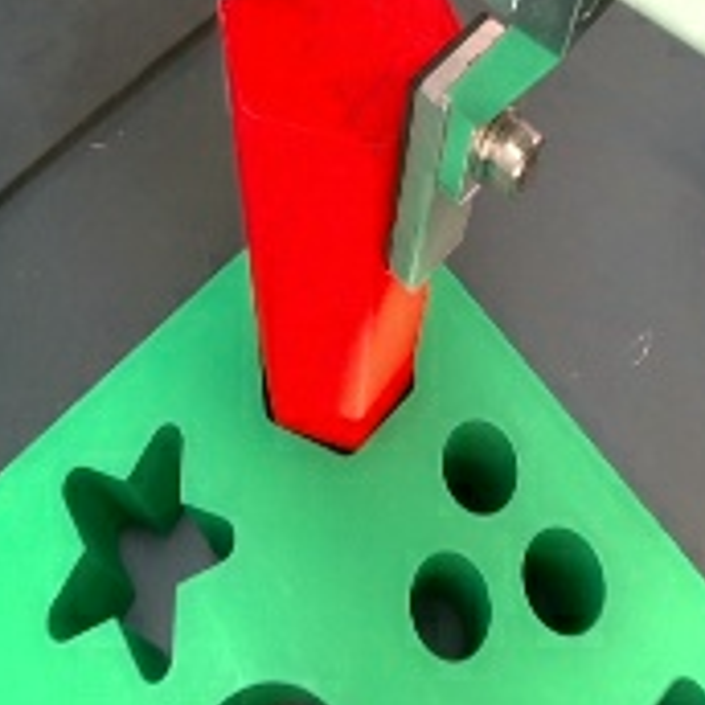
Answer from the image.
Prompt: delta depth the point at (x=219, y=379) vs the point at (x=338, y=174), in millimeters? A rough figure will do. Return JSON.
Response: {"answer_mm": 86}

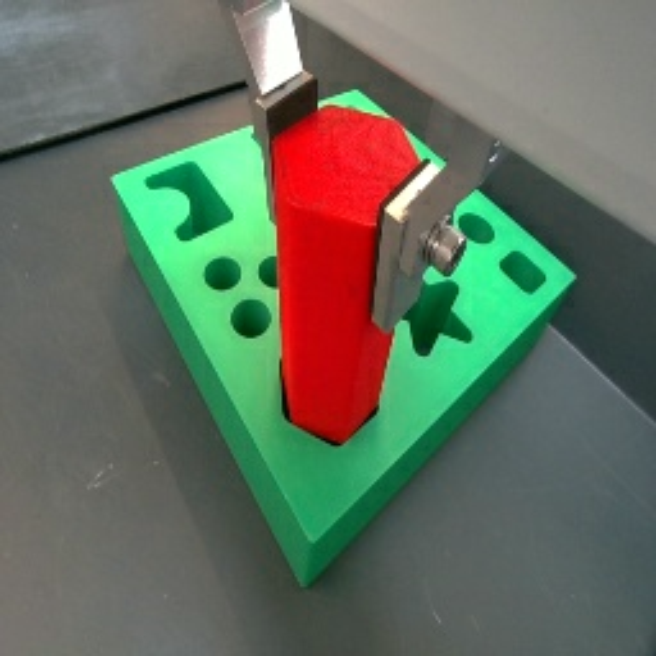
Prompt: delta depth the point at (x=608, y=552) vs the board at (x=357, y=503), in millimeters? A rough figure will do. Return JSON.
Response: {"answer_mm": 49}

